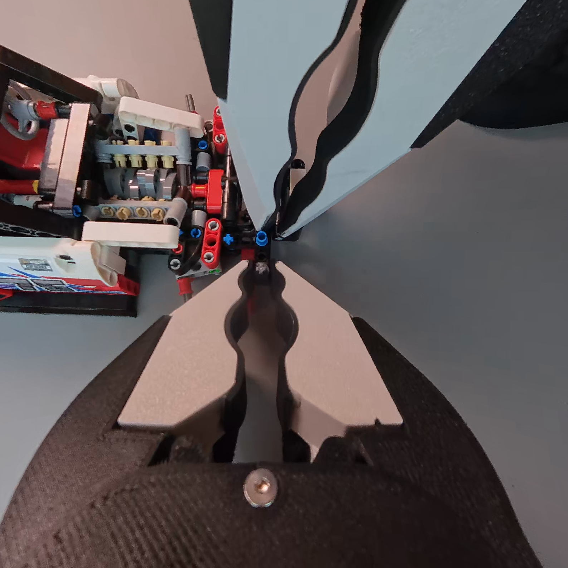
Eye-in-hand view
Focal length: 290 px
How far back from the lens is the lego car located at (68, 177), in centimeters? No need to be exact.
Answer: around 11 cm
depth from camera for the black beam located at (261, 252)
(Unit: centimeters) No need to be exact.
Answer: around 14 cm
Work out how much farther the grey table located at (477, 281) lies from the camera than the spot at (293, 552) does. (Unit: centimeters) No need to be exact.
Answer: around 13 cm
does the spot at (115, 388) sit closer to the lens than the white side panel located at (31, 263) does
Reply YES or NO.
Answer: YES
